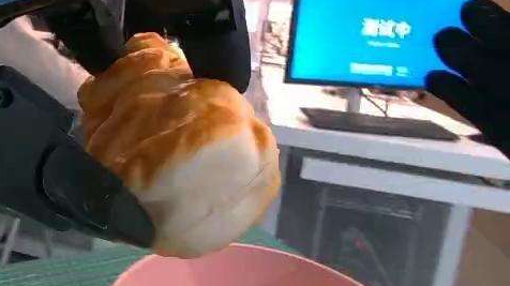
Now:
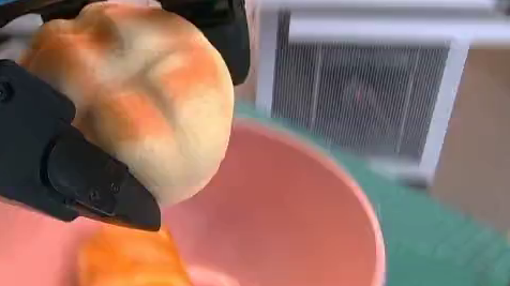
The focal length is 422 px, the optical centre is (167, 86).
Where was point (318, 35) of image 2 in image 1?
[325, 180]
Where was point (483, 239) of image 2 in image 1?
out of view
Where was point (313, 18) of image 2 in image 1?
[321, 163]
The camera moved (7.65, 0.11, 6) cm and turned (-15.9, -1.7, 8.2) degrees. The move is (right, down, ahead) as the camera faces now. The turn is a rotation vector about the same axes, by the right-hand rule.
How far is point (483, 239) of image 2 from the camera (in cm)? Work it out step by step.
Match in image 1: out of view, so can't triangulate
Depth by eye ≈ 31.1 cm
